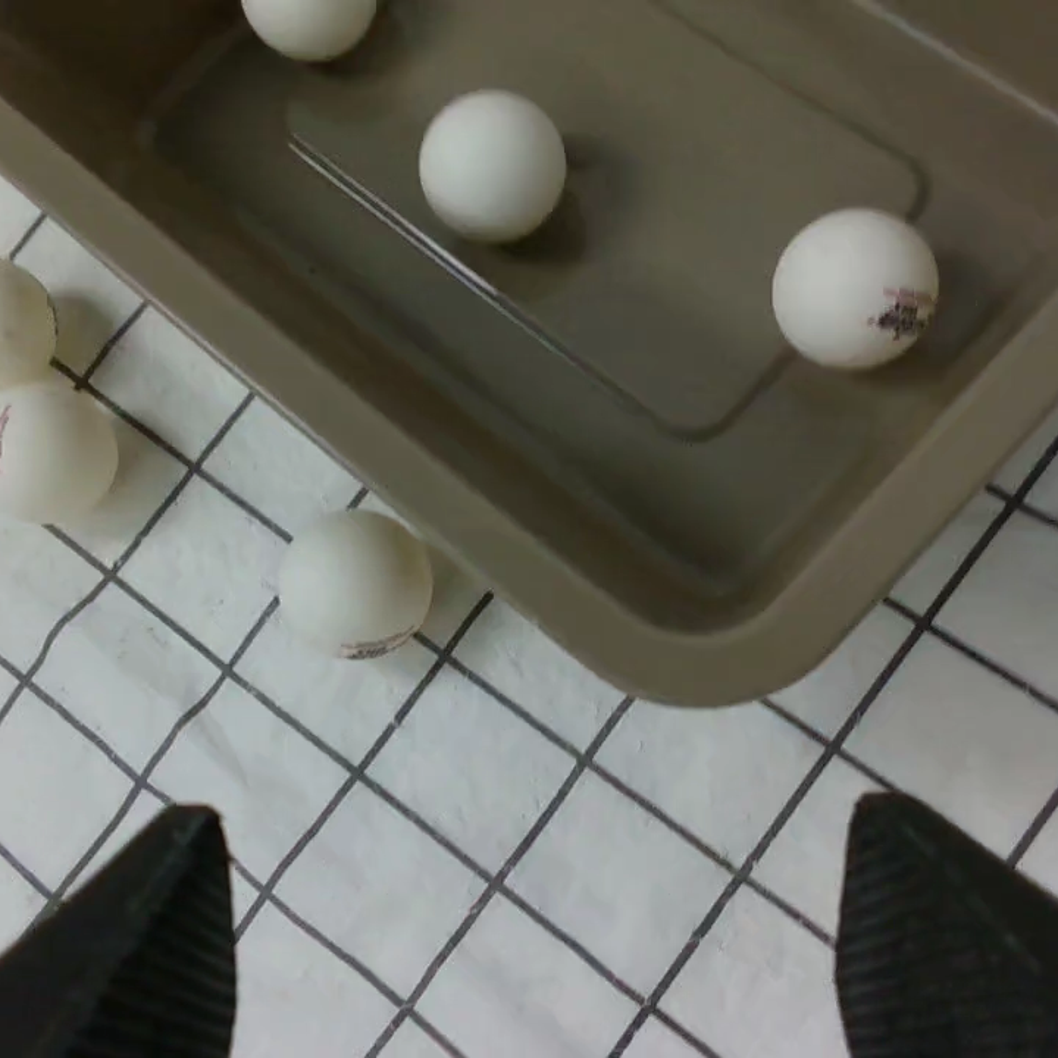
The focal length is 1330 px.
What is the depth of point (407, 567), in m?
0.340
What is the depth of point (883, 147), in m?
0.367
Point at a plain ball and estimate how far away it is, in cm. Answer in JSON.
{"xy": [494, 163], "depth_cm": 35.8}
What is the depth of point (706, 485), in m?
0.355
